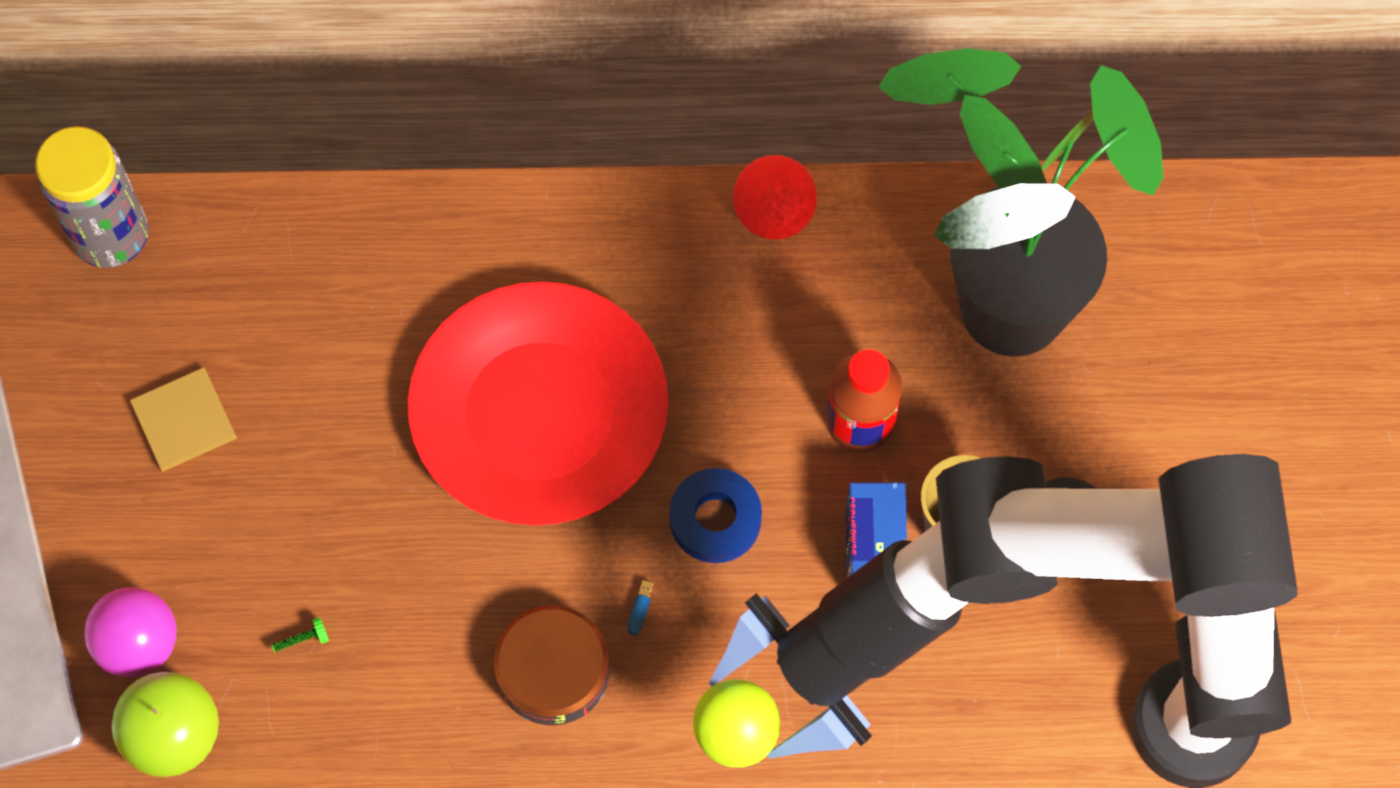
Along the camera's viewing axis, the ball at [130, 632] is 6.4 feet out.
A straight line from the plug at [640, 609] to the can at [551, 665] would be 0.3 feet long.
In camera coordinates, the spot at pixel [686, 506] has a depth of 6.6 feet.
